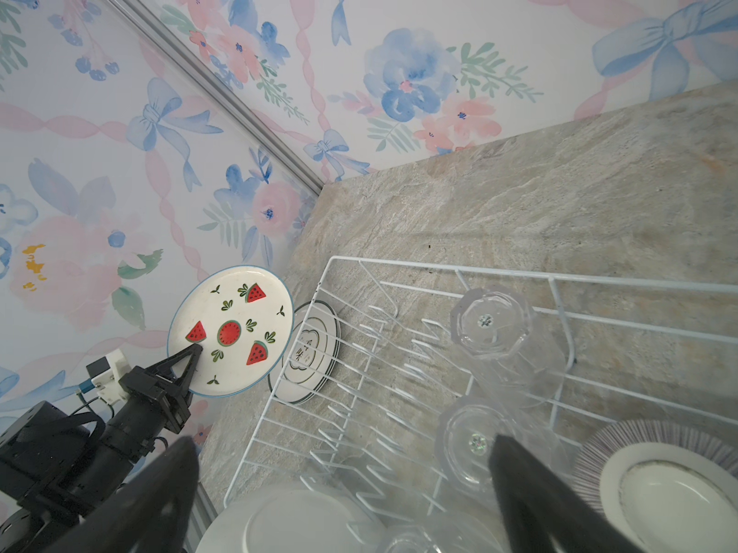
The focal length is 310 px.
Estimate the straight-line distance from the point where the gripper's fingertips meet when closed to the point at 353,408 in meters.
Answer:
0.38

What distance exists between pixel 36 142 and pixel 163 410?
476 mm

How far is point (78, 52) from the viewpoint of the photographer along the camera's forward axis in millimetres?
507

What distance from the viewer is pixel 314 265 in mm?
695

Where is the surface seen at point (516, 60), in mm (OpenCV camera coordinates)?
(187, -260, 416)

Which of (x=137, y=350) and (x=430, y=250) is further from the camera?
(x=137, y=350)

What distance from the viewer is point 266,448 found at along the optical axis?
0.53 metres

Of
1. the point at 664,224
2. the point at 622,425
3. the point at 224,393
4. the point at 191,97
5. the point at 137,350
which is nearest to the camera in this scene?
the point at 622,425

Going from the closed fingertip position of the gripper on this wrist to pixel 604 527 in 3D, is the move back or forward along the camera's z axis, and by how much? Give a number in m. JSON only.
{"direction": "back", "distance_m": 0.030}

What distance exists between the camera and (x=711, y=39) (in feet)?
1.11

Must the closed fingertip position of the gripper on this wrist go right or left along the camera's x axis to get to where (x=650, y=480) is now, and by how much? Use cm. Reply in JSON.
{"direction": "right", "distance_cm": 17.4}

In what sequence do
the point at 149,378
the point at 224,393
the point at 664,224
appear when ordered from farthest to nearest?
the point at 224,393, the point at 149,378, the point at 664,224

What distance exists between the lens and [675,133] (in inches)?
14.33

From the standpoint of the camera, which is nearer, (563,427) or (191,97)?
(563,427)

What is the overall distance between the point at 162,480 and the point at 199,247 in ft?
2.26

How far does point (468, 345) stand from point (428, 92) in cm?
40.1

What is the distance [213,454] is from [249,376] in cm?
29.5

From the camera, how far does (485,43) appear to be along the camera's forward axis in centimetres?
41.3

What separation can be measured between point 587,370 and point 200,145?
0.76 metres

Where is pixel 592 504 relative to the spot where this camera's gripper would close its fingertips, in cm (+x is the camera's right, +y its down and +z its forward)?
(15.7, 9.2, 12.6)

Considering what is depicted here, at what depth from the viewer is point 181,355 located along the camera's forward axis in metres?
0.45

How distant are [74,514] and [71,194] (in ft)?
1.54

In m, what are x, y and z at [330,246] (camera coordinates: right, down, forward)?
(-0.092, -0.061, 0.688)

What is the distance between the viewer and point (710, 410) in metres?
0.26

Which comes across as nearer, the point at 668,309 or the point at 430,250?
the point at 668,309

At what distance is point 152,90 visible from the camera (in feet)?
1.93

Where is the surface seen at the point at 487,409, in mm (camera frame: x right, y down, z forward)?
(88, 94, 242)
